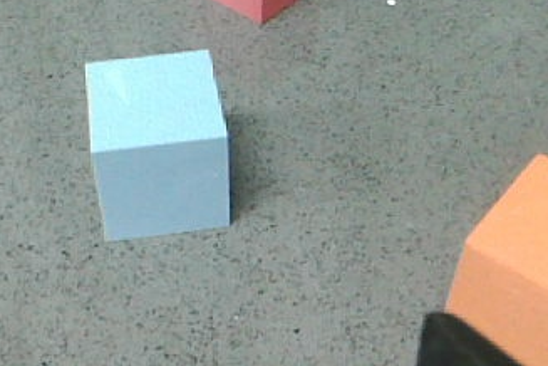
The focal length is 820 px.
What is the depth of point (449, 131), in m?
0.43
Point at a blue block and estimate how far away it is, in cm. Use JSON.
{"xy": [158, 128], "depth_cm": 35.8}
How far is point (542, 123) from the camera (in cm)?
43.5
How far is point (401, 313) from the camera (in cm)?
35.8
